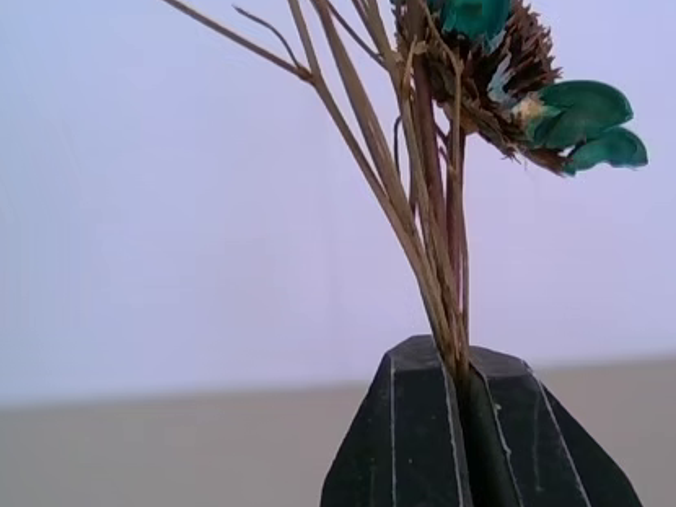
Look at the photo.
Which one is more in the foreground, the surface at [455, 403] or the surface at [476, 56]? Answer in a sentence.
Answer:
Between the surface at [455, 403] and the surface at [476, 56], the one more in the foreground is the surface at [455, 403].
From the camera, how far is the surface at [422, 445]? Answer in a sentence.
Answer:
The distance from the camera to the surface at [422, 445] comes out to 0.065 m.
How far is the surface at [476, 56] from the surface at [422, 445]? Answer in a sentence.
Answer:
Between the surface at [476, 56] and the surface at [422, 445], the distance is 0.067 m.
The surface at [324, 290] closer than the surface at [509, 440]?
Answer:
No
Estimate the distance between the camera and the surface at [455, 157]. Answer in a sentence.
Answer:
The estimated depth of the surface at [455, 157] from the camera is 0.107 m.
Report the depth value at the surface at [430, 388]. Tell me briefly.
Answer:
The surface at [430, 388] is at a depth of 0.074 m.
